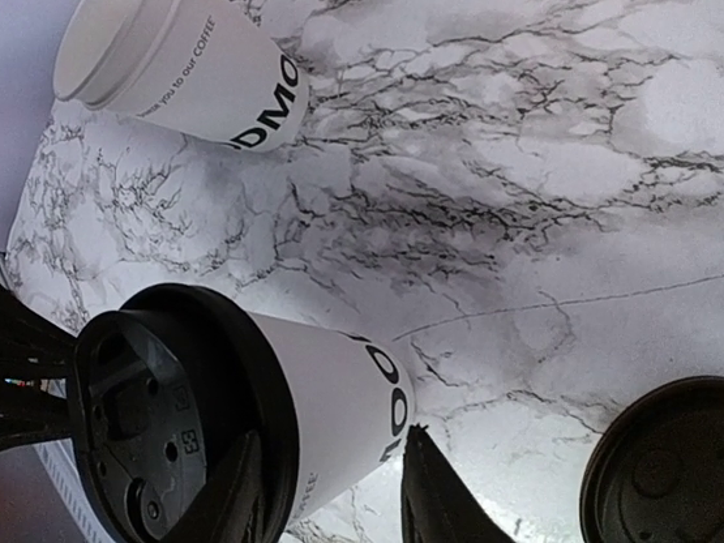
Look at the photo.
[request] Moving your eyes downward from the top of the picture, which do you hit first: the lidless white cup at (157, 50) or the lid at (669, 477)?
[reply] the lidless white cup
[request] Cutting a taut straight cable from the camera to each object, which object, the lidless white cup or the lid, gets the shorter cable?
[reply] the lid
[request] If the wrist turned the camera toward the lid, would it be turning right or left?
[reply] right
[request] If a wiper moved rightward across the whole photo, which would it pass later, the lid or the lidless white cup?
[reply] the lid
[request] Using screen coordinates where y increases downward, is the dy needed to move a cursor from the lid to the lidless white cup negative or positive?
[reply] negative
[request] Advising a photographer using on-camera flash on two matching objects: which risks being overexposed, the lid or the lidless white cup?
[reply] the lid
